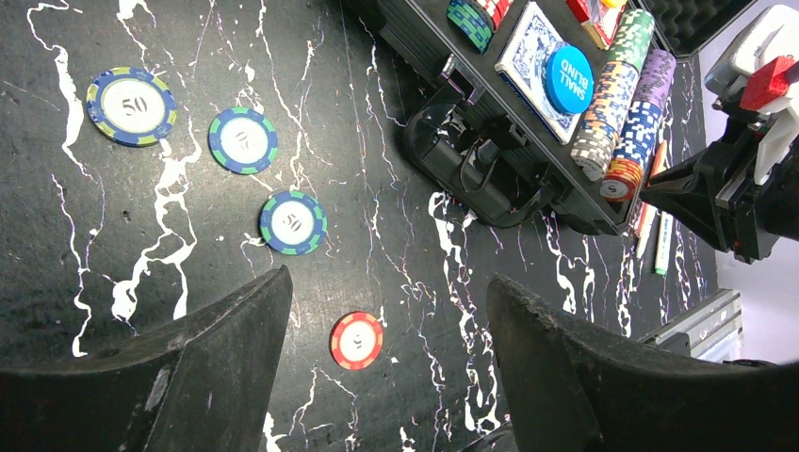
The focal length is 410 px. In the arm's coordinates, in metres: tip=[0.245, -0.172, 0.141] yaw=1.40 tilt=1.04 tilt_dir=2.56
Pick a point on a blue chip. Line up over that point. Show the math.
Blue chip: pixel (570, 75)
Going straight down, the gripper lands at: (275, 263)
Gap right in the image ≈ 0.191 m
Gap up in the image ≈ 0.136 m
Image right, in the arm's axes = (cos(yaw), sin(yaw)) = (cos(1.40), sin(1.40)) = (0.170, 0.985)
Image up, in the arm's axes = (-sin(yaw), cos(yaw)) = (-0.985, 0.170)
Move = gap right * image right + gap up * image up = 0.191 * (0.170, 0.985) + 0.136 * (-0.985, 0.170) = (-0.101, 0.211) m
Goal = tip + move = (0.245, -0.172) + (-0.101, 0.211) = (0.144, 0.039) m
Length of the move = sqrt((-0.101)^2 + 0.211^2) = 0.234 m
Lined up to begin with (within 0.02 m)? 0.234 >= 0.02, so no
